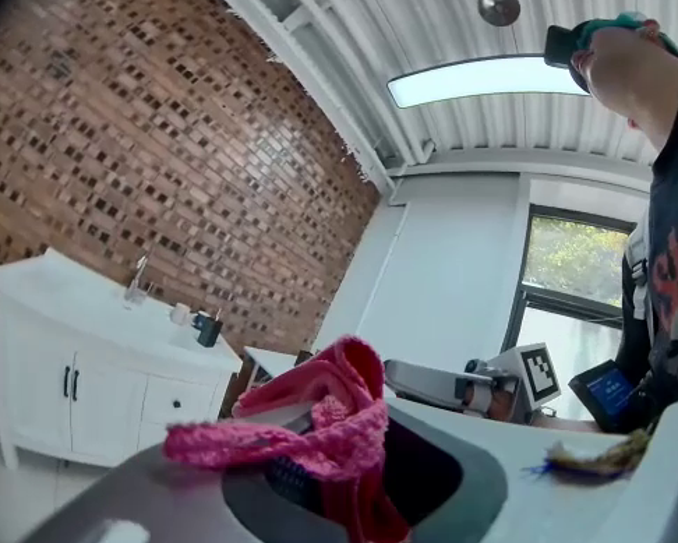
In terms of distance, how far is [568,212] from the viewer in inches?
42.04

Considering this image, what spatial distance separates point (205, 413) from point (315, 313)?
1139 millimetres

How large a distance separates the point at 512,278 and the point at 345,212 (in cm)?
143.7

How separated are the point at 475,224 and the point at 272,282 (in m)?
1.556

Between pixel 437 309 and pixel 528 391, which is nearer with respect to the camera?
pixel 528 391

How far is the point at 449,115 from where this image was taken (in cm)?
147.1

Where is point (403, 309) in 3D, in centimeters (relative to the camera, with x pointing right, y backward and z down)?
(45.8, -142.5, 26.7)

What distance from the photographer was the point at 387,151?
2.197 meters

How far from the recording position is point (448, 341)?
3.703ft

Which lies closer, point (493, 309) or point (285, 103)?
point (493, 309)

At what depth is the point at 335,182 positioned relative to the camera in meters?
1.756

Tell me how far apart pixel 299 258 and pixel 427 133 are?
169.1 cm

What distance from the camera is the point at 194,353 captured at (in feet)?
2.433

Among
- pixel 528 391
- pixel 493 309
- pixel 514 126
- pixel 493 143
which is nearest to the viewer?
pixel 528 391

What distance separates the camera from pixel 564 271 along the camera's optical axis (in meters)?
0.953

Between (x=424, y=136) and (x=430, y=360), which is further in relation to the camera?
(x=424, y=136)

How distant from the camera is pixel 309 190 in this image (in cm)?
159.7

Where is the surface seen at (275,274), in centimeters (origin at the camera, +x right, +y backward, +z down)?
(-45.0, -149.8, 1.6)

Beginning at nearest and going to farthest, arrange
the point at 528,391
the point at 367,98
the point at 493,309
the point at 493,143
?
1. the point at 528,391
2. the point at 493,309
3. the point at 493,143
4. the point at 367,98

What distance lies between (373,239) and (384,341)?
3.246ft

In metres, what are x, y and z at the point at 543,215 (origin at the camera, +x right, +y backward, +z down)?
(1.604, -1.195, -0.501)

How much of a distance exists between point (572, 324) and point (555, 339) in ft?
0.537

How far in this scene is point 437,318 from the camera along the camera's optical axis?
1239 mm
